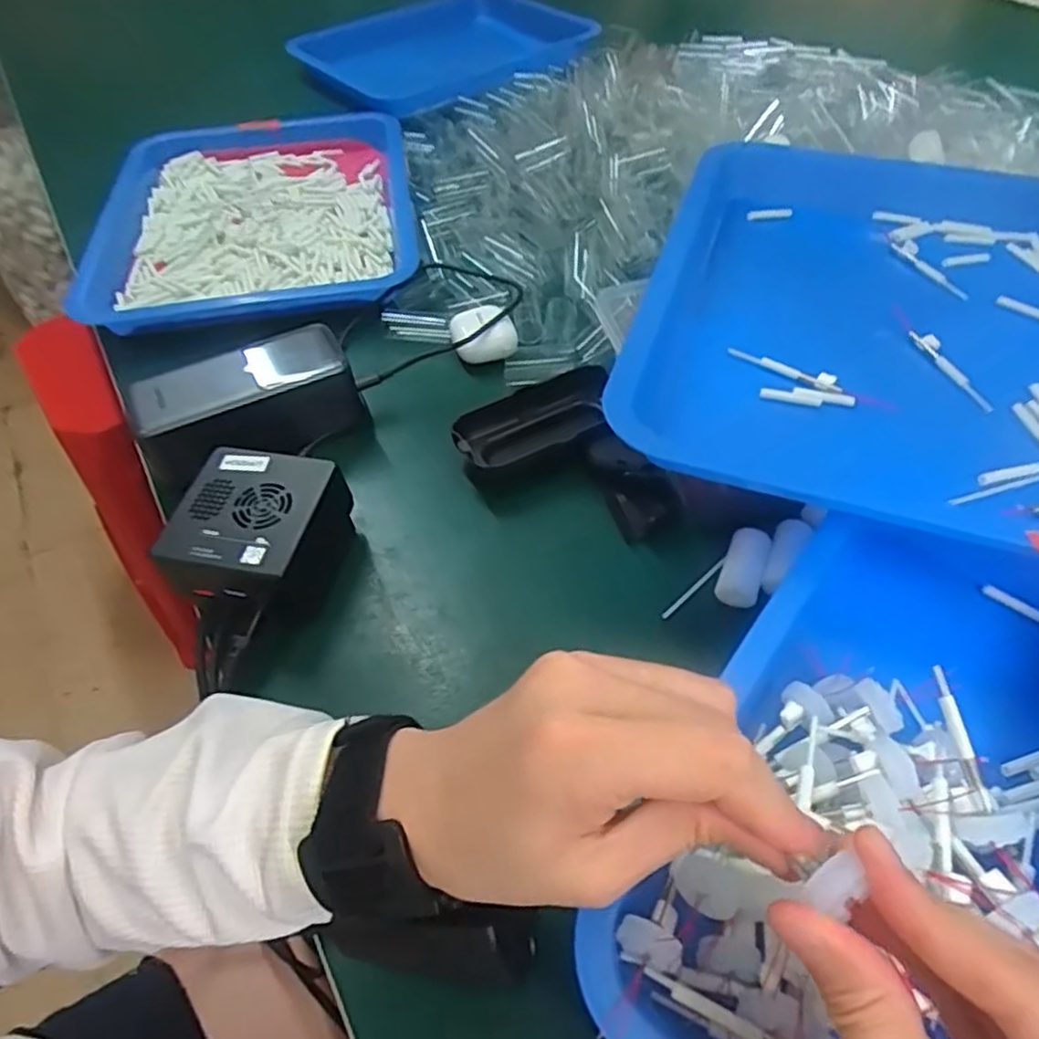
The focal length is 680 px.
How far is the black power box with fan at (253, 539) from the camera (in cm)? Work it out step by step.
Edges: (157, 537), (355, 536)
Physical span ≈ 10.5 cm
Span in the image = √((355 - 157)² + (537 - 536)²) = 198 px
Distance = focal length · physical span / span in the image = 680 · 10.5 / 198 = 36.1 cm
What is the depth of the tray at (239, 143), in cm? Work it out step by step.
Edges: (64, 300), (420, 252)
Physical span ≈ 31.6 cm
Span in the image = √((420 - 64)² + (300 - 252)²) = 359 px
Distance = focal length · physical span / span in the image = 680 · 31.6 / 359 = 59.9 cm
